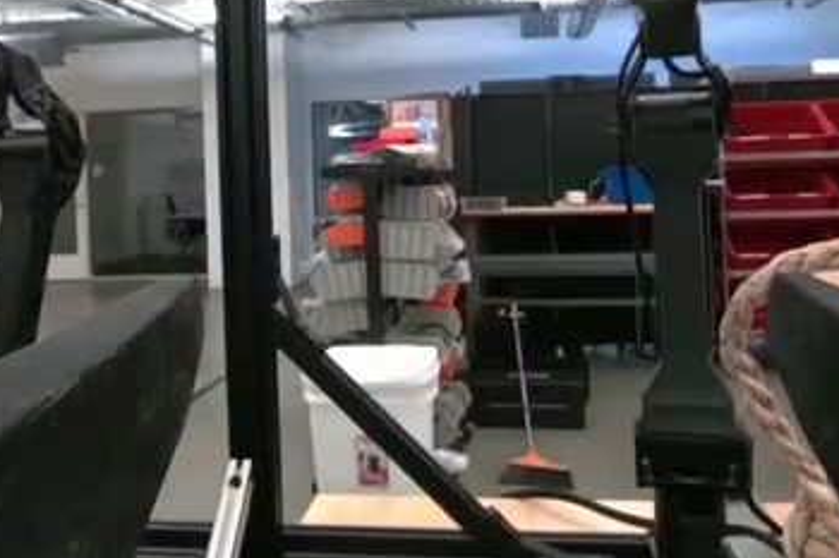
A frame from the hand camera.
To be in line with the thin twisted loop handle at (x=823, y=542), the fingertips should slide 5.7 in right.
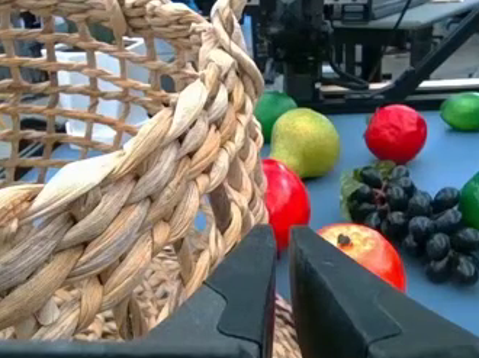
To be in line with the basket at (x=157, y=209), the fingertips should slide 1.2 in left.
